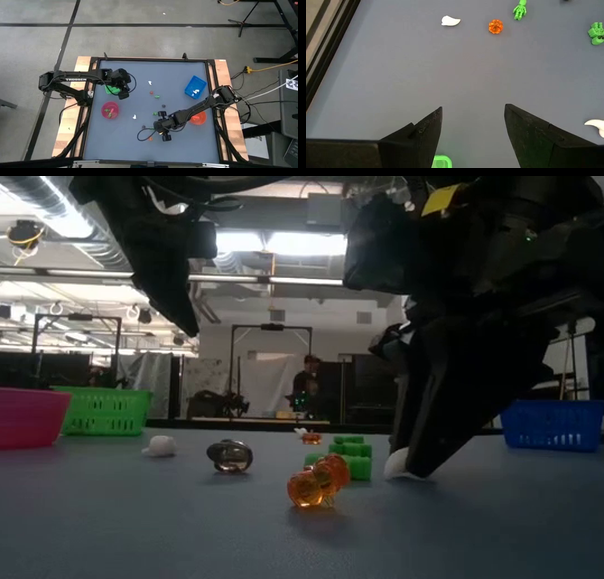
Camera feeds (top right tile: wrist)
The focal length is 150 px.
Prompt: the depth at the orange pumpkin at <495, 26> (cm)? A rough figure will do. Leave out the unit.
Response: 25

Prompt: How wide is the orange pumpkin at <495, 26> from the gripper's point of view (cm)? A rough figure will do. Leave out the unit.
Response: 2

